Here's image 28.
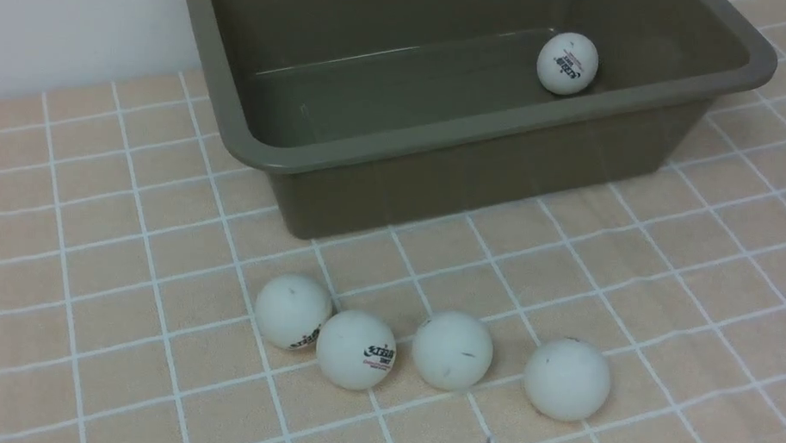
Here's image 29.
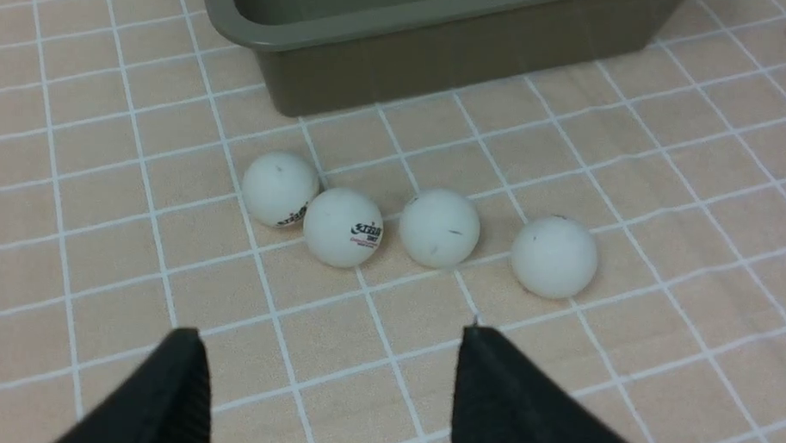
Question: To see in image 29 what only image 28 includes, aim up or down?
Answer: Up.

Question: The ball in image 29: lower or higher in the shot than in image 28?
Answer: Higher.

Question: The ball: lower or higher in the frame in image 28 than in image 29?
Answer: Lower.

